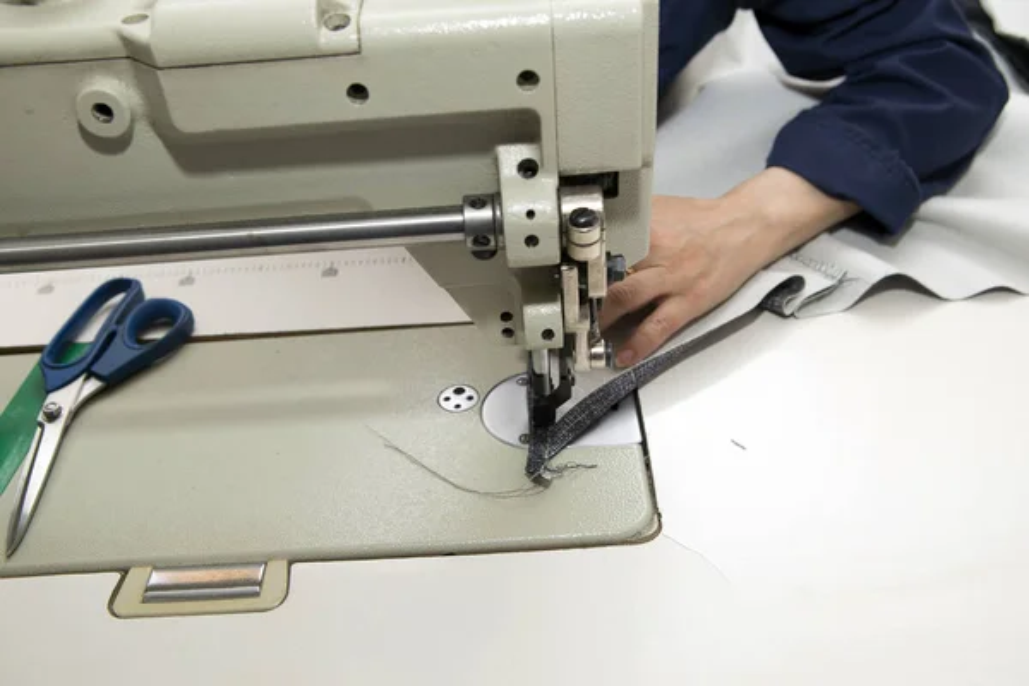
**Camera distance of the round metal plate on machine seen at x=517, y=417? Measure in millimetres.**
Roughly 617mm.

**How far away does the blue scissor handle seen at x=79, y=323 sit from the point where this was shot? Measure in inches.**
Roughly 26.7in.

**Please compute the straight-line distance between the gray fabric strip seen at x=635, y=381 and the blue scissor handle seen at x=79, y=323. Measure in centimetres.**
Roughly 27.1cm.

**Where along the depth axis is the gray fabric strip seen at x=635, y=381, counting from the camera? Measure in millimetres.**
Roughly 625mm.

